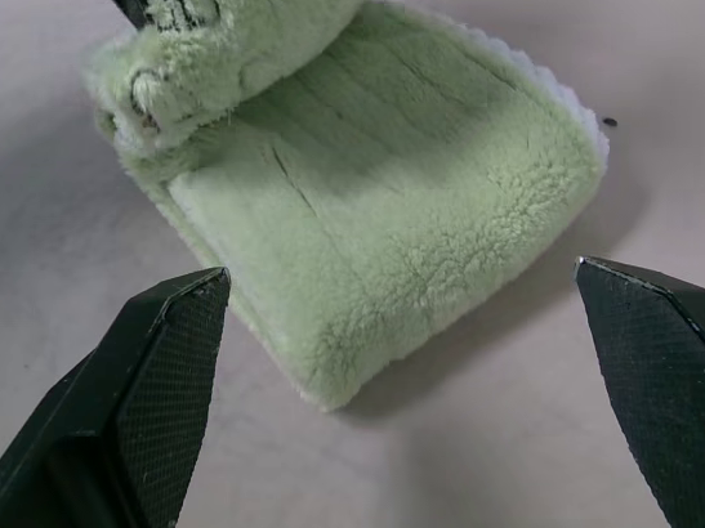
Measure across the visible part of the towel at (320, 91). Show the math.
Real size ≈ 11.3 cm
Edges: (161, 213), (424, 12)
Size in pixels = √((424 − 161)² + (213 − 12)²) = 331 px
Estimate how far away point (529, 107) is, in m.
0.155
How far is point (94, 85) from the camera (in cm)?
13.7
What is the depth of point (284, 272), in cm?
13.5
